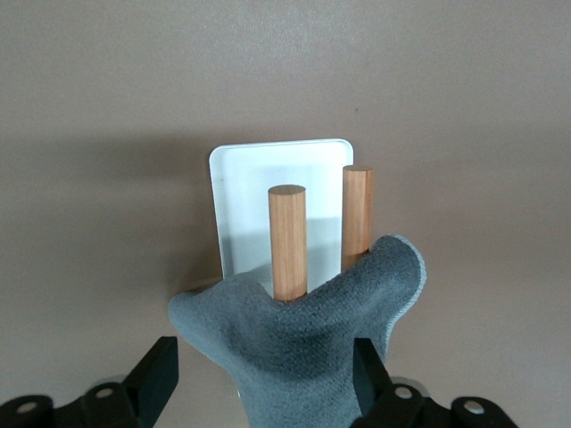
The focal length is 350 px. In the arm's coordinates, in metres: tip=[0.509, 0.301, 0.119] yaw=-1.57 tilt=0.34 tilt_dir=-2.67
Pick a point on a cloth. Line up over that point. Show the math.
Cloth: pixel (304, 331)
Spot straight below the gripper: (266, 348)
Offset right in the image ≈ 0.016 m
Offset up in the image ≈ 0.019 m
Image right, in the arm's axes = (cos(yaw), sin(yaw)) = (cos(-1.57), sin(-1.57)) = (0.001, -1.000)
Image up, in the arm's axes = (-sin(yaw), cos(yaw)) = (1.000, 0.001)
Move = offset right × image right + offset up × image up = 0.016 × (0.001, -1.000) + 0.019 × (1.000, 0.001) = (0.019, -0.016) m
Goal = tip + move = (0.509, 0.301) + (0.019, -0.016) = (0.528, 0.285) m
Distance to move = √(0.019² + (-0.016)²) = 0.025 m
Lined up already (within 0.02 m)? 0.025 ≥ 0.02, so no
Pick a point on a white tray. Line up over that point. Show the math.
White tray: pixel (268, 174)
Spot straight below the gripper: (266, 348)
Offset right in the image ≈ 0.015 m
Offset up in the image ≈ 0.053 m
Image right, in the arm's axes = (cos(yaw), sin(yaw)) = (cos(-1.57), sin(-1.57)) = (0.001, -1.000)
Image up, in the arm's axes = (-sin(yaw), cos(yaw)) = (1.000, 0.001)
Move = offset right × image right + offset up × image up = 0.015 × (0.001, -1.000) + 0.053 × (1.000, 0.001) = (0.053, -0.015) m
Goal = tip + move = (0.509, 0.301) + (0.053, -0.015) = (0.562, 0.286) m
Distance to move = √(0.053² + (-0.015)²) = 0.055 m
Lined up already (within 0.02 m)? 0.055 ≥ 0.02, so no
